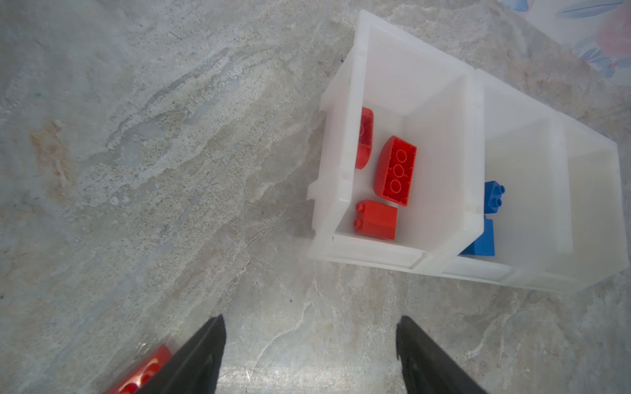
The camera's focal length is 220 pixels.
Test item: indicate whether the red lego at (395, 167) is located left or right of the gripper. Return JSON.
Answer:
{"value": "right"}
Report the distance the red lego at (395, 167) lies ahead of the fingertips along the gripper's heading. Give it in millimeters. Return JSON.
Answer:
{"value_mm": 162}
